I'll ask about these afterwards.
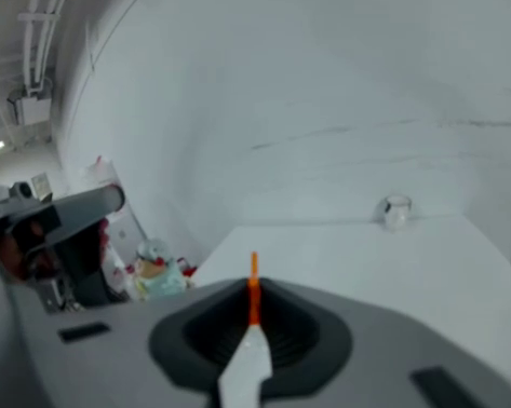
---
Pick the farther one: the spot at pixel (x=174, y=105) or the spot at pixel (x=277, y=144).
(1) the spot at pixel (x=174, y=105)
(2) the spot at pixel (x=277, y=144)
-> (1) the spot at pixel (x=174, y=105)
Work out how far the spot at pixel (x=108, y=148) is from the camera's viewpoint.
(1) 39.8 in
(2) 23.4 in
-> (1) 39.8 in
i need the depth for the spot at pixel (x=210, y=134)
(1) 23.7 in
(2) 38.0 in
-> (1) 23.7 in
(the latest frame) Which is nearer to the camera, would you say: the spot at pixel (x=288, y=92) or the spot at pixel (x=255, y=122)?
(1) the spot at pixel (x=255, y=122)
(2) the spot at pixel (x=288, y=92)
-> (2) the spot at pixel (x=288, y=92)
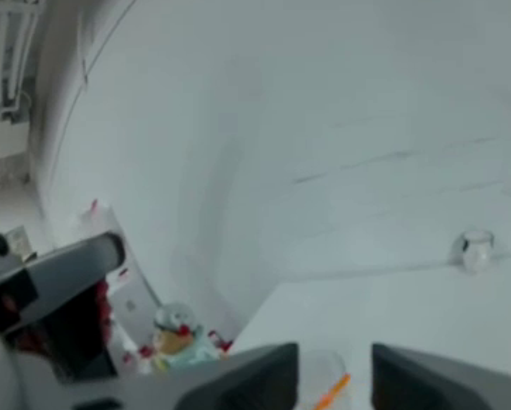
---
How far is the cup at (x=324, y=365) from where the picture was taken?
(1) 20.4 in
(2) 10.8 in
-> (2) 10.8 in
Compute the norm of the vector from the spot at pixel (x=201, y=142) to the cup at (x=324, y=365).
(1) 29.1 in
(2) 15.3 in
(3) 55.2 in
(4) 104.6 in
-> (1) 29.1 in
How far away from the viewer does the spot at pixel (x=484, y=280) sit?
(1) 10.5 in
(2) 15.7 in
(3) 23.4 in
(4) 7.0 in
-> (1) 10.5 in
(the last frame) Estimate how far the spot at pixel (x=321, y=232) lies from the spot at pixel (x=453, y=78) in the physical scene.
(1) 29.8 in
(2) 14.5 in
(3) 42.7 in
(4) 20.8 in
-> (4) 20.8 in
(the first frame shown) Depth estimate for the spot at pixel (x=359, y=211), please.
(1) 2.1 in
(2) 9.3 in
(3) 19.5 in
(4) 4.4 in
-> (3) 19.5 in
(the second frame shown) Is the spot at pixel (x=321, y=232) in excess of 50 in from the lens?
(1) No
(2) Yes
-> (1) No
